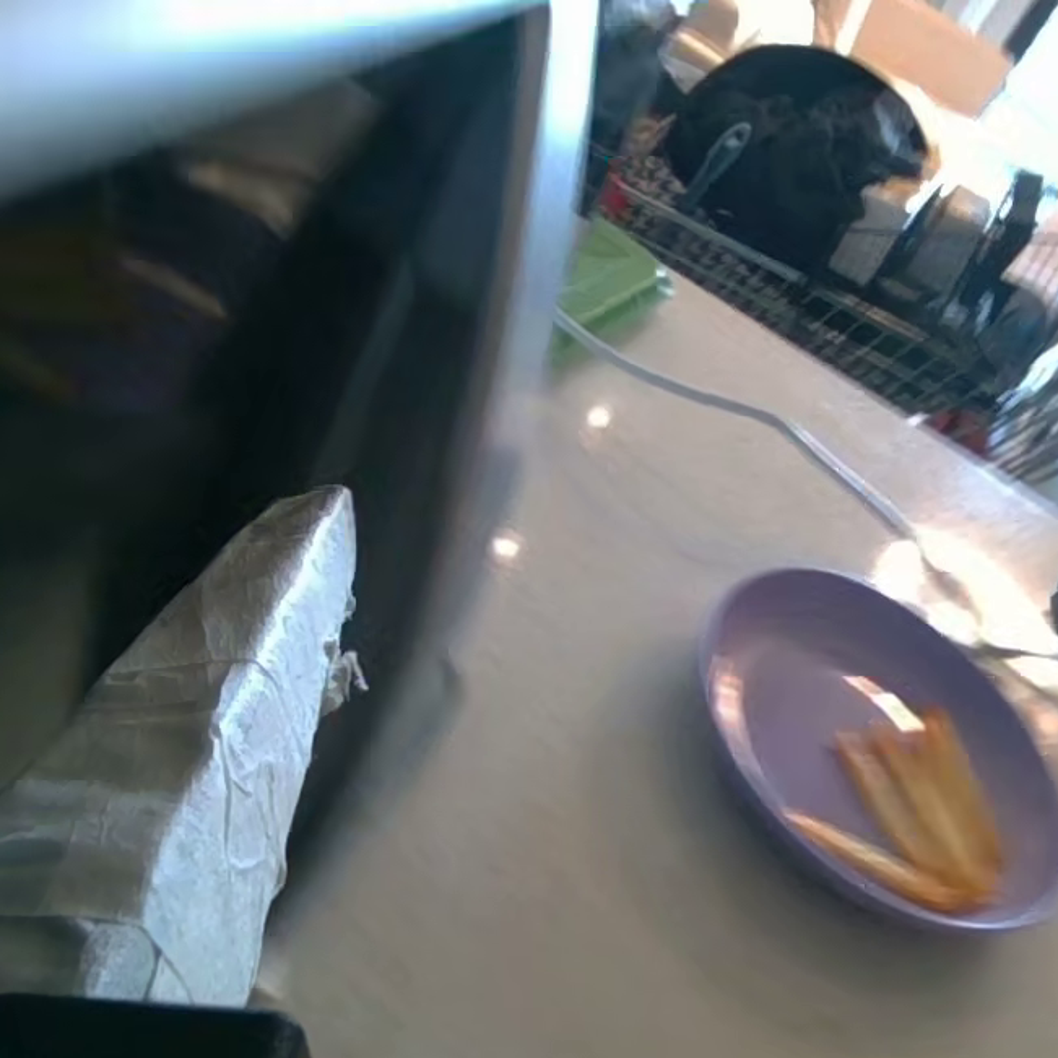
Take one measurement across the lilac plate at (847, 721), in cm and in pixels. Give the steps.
Physical size ≈ 19.1 cm
Endpoints: (724, 598), (1042, 917)
Size in pixels = √((1042 − 724)² + (917 − 598)²) = 450 px
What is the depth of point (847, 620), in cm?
53.4
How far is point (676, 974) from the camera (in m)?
0.363
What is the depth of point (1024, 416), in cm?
121.4
